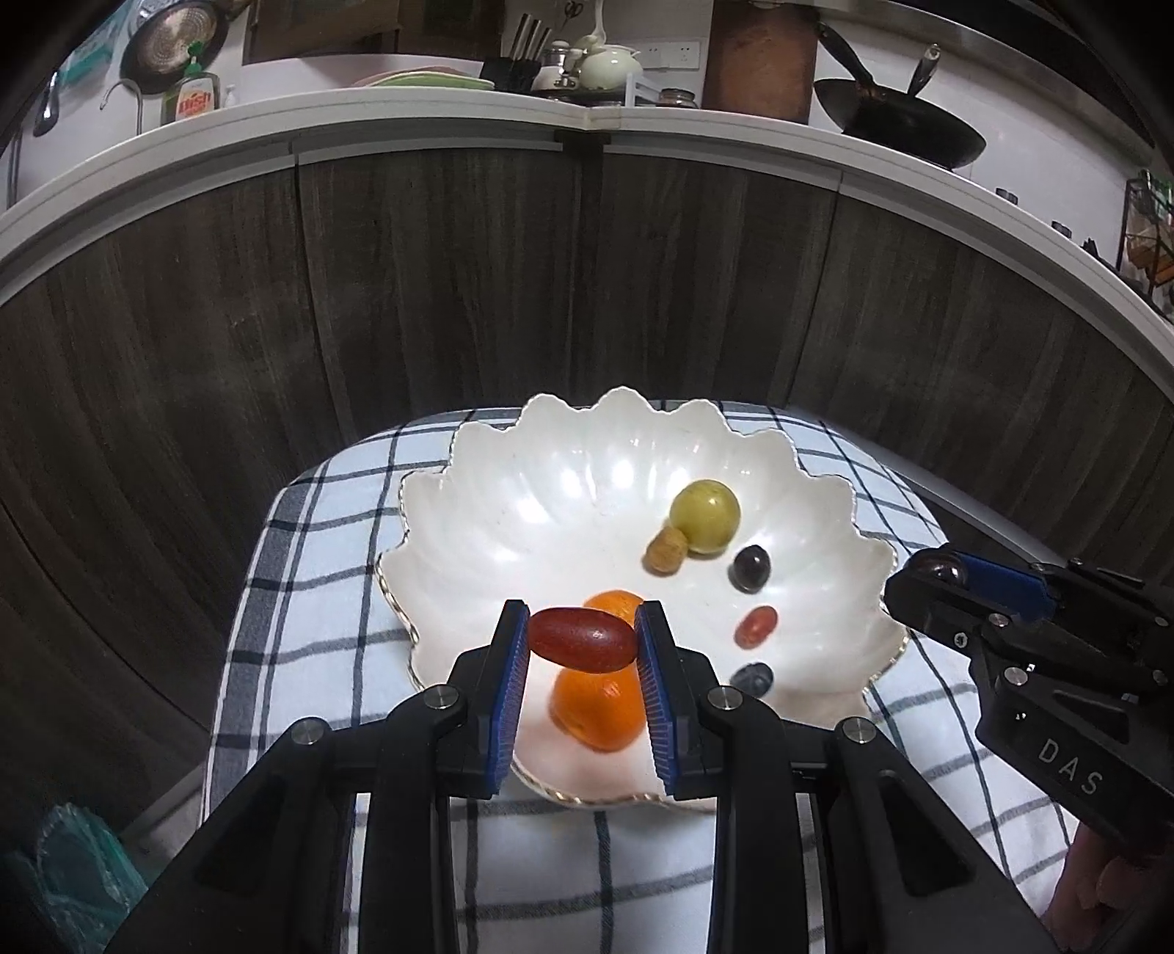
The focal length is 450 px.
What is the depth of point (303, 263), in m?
0.33
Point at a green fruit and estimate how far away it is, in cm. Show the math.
Location: (706, 511)
Opposite edges: (685, 487), (728, 543)
Apparent size = sqrt((728 - 685)^2 + (543 - 487)^2) = 71 px
True size ≈ 4.6 cm
Distance from the camera = focal length * true size / apparent size = 450 * 4.6 / 71 = 29.2 cm
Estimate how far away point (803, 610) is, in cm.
25.0
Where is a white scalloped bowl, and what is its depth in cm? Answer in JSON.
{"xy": [544, 511], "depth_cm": 30.5}
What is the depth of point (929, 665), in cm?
22.5
